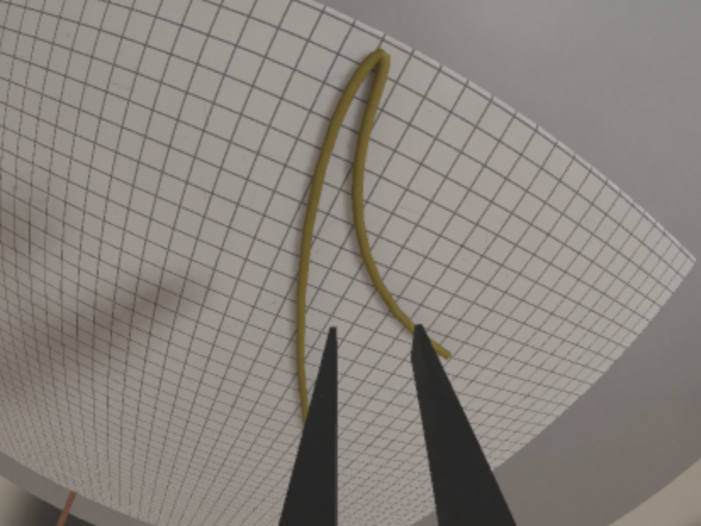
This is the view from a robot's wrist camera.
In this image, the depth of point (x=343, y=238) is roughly 25.6 cm.
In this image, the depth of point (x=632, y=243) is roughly 26.2 cm.
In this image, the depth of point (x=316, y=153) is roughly 22.6 cm.
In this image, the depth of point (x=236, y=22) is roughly 18.3 cm.
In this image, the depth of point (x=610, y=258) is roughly 26.9 cm.
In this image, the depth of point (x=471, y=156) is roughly 22.8 cm.
